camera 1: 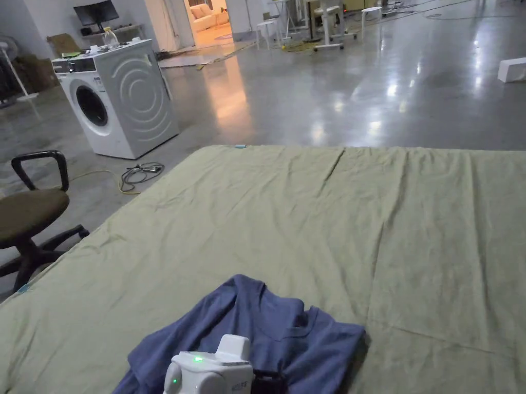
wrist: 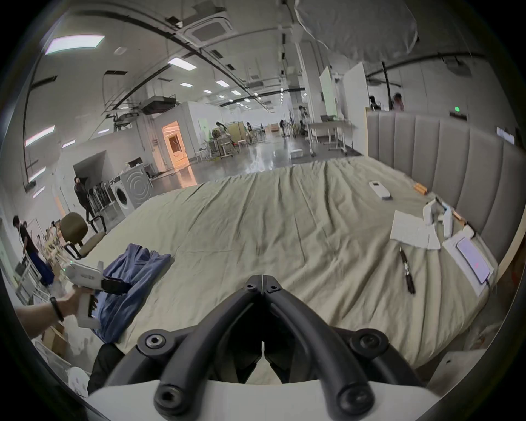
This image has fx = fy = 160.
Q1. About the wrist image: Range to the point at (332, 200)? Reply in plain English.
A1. Around 0.55 m.

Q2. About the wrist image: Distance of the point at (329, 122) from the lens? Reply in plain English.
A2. Its depth is about 2.76 m.

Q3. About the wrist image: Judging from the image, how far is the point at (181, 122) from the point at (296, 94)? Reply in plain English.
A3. Close to 5.58 m.

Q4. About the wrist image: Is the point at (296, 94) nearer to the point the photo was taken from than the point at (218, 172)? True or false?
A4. false

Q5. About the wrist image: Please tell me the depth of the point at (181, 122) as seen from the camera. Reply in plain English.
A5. Roughly 5.90 m.

